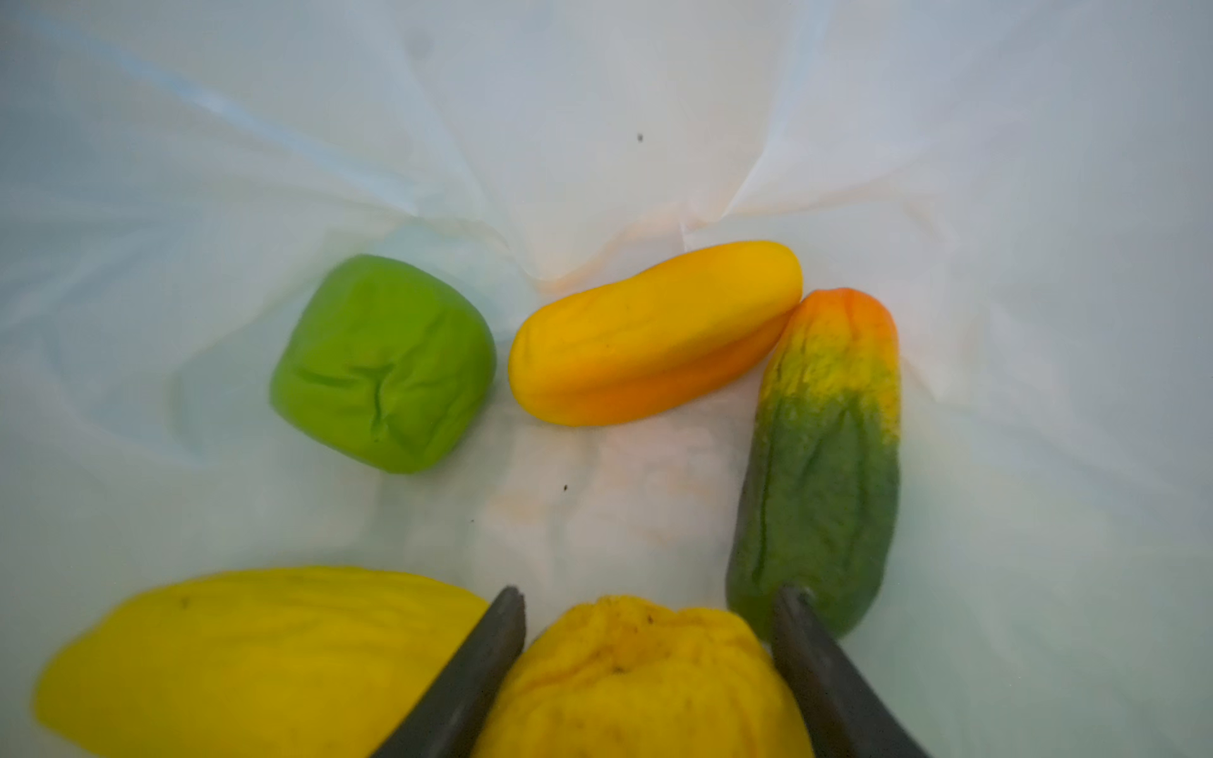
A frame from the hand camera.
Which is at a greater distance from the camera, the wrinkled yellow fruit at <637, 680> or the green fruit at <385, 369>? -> green fruit
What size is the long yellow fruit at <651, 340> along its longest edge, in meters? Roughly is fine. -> 0.12
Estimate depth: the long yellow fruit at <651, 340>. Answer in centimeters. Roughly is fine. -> 16
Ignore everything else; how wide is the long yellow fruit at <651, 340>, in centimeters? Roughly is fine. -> 5
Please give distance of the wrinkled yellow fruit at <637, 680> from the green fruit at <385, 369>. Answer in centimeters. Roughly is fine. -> 13
